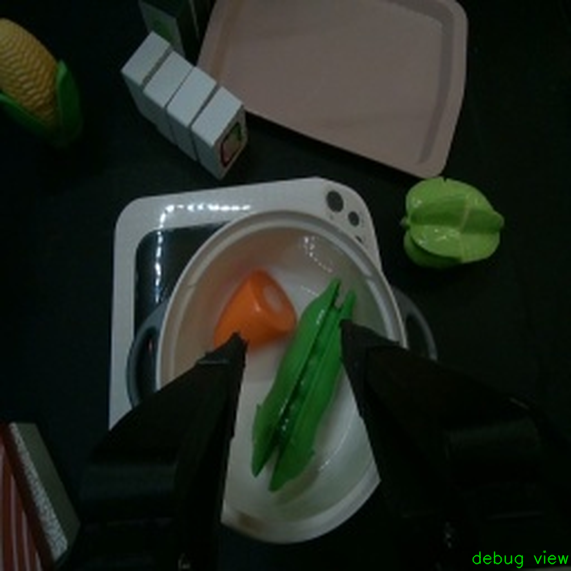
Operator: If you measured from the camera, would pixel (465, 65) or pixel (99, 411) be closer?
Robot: Pixel (99, 411).
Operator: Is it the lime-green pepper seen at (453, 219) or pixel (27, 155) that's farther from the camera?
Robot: Pixel (27, 155).
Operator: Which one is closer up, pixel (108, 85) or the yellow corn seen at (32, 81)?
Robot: The yellow corn seen at (32, 81).
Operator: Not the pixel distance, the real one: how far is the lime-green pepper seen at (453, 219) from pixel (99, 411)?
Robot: ~25.8 centimeters.
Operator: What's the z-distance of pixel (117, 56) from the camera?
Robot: ~30.0 centimeters.
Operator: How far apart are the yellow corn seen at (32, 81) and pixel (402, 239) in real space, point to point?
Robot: ~27.0 centimeters.
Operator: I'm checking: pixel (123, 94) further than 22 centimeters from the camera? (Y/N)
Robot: Y.
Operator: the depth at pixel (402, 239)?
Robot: ~26.6 centimeters.
